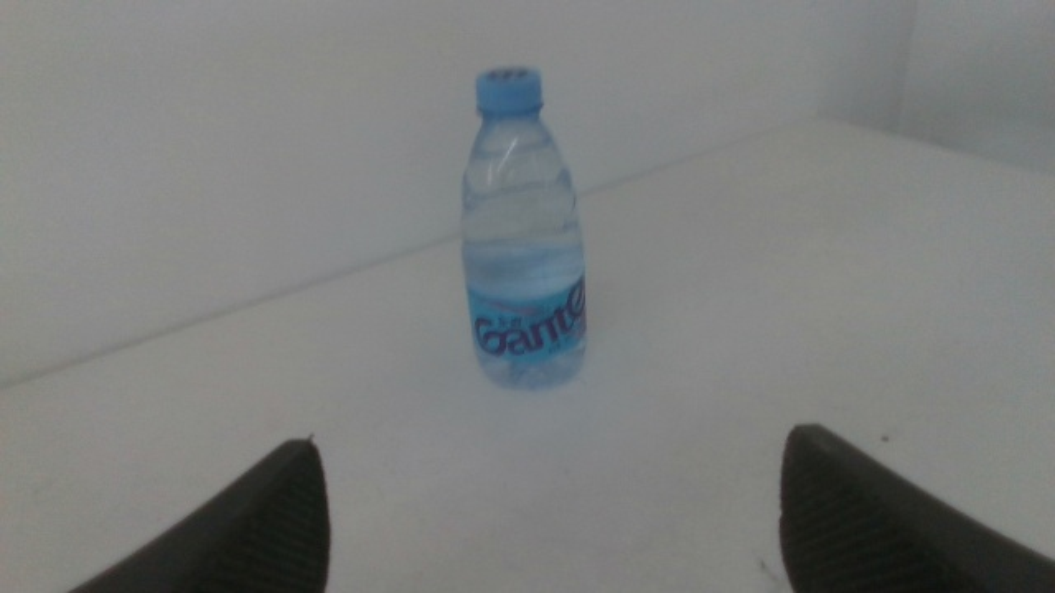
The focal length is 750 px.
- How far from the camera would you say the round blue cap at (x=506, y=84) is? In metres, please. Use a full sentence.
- The round blue cap at (x=506, y=84) appears at a camera distance of 0.33 m.
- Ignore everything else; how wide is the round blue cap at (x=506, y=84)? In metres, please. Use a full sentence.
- The breadth of the round blue cap at (x=506, y=84) is about 0.03 m.
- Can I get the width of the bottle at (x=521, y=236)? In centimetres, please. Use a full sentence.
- The span of the bottle at (x=521, y=236) from edge to edge is 6 cm.
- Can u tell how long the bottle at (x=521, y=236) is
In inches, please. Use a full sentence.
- From one end to the other, the bottle at (x=521, y=236) is roughly 7 in.
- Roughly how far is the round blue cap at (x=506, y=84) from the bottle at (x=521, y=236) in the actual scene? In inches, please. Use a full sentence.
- The distance separating the round blue cap at (x=506, y=84) and the bottle at (x=521, y=236) is roughly 3 in.
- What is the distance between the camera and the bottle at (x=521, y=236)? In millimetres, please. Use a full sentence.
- The z-distance from the camera to the bottle at (x=521, y=236) is 362 mm.
